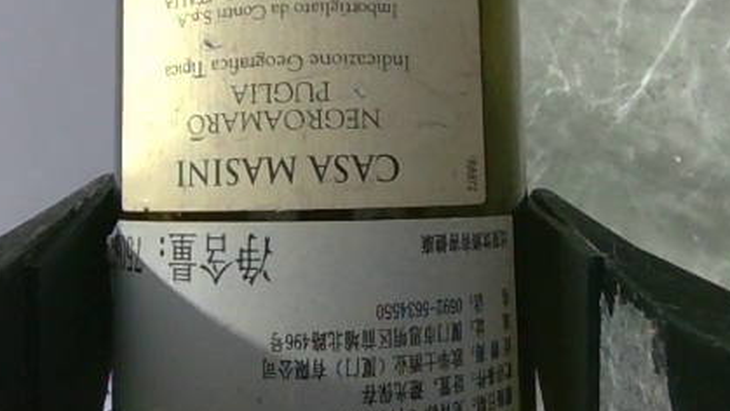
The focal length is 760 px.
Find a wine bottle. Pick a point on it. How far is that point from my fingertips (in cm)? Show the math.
Where the fingertips would meet: pixel (332, 202), depth ≈ 14.9 cm
Wine bottle: pixel (324, 380), depth ≈ 10.0 cm
Forward = object depth − fingertip depth = 10.0 − 14.9 = -4.9 cm
Right of the fingertips ≈ 0.1 cm
Down from the fingertips ≈ 1.7 cm
Distance = √(forward² + right² + down²) = √((-4.9)² + 0.1² + 1.7²) = 5.2 cm
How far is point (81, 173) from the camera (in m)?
0.67
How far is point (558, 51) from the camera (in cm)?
49.5
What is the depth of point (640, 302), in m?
0.09
